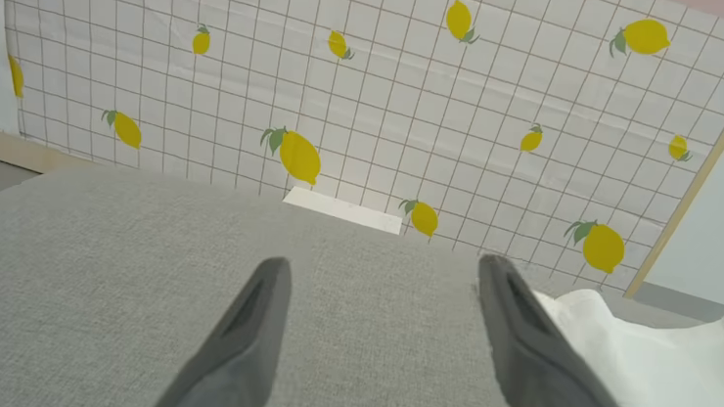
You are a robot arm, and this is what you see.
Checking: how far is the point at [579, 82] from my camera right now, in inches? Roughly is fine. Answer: 31
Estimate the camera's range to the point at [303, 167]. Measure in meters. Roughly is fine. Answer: 0.92
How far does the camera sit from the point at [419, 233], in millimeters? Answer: 932
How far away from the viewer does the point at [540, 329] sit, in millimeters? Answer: 100
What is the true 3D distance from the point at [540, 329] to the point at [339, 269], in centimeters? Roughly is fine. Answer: 24
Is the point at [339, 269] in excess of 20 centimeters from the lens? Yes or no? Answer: yes
